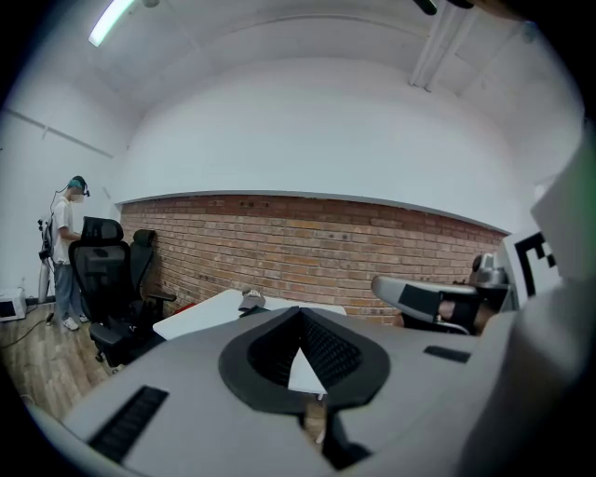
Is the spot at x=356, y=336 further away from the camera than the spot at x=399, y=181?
no
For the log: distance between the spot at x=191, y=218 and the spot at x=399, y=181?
about 1576 millimeters
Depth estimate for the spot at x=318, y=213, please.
about 905 millimeters
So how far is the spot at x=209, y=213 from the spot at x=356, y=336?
about 1230 millimeters
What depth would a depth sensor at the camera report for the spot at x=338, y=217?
about 888 millimeters
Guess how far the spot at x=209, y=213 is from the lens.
about 1015 millimeters
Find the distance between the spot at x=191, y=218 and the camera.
about 1042 millimeters
